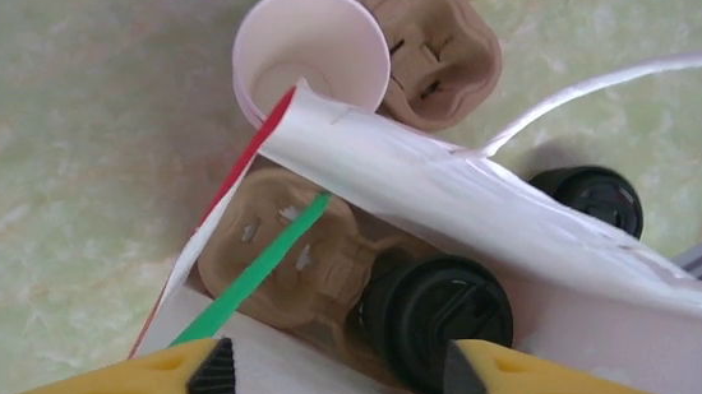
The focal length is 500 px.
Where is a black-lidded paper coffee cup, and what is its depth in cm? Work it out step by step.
Position in the image: (437, 315)
Edges: (381, 359), (489, 273)
Size in pixels = √((489 - 381)² + (359 - 273)²) = 138 px
True size ≈ 8.4 cm
Distance = focal length × true size / size in pixels = 500 × 8.4 / 138 = 30.4 cm
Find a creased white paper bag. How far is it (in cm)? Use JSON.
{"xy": [474, 202], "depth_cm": 22.0}
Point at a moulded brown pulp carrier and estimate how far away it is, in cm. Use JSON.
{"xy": [294, 267], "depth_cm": 40.4}
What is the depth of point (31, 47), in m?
0.387
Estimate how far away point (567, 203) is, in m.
0.397
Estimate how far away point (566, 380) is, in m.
0.072
